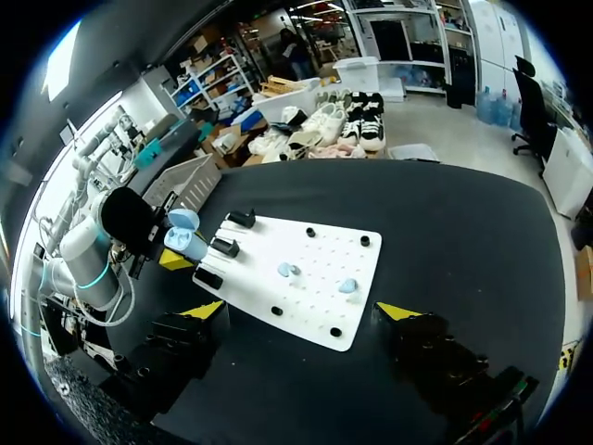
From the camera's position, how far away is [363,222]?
27.7cm

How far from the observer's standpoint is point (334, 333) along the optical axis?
19.4 cm

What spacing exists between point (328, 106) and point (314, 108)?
211 millimetres

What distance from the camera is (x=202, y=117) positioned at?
314.3 cm

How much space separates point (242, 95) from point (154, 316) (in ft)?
12.62

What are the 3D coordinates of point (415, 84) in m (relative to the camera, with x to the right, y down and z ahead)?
(1.604, -2.070, 1.783)

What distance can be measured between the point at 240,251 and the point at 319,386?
239 millimetres

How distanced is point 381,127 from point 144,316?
1.05 m

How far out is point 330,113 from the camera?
2.797 ft

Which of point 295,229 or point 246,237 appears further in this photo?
point 246,237

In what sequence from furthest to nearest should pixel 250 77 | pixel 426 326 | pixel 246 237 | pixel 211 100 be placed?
1. pixel 211 100
2. pixel 250 77
3. pixel 246 237
4. pixel 426 326

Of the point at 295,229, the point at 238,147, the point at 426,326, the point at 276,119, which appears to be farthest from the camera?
the point at 238,147

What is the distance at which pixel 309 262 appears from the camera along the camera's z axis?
10.35 inches

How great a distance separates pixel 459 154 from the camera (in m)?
1.19

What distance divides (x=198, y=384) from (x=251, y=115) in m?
2.32

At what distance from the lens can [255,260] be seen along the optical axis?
0.30 m

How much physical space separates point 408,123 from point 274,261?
7.120 ft

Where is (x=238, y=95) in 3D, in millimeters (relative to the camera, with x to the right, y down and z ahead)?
(-1168, -2596, 2879)

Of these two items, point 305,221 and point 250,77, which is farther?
point 250,77

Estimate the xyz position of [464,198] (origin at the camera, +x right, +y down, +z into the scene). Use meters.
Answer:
(0.266, -0.055, 0.231)

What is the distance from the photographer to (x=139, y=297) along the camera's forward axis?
373 millimetres

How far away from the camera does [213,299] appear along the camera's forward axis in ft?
0.95

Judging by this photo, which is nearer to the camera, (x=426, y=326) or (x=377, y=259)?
(x=426, y=326)
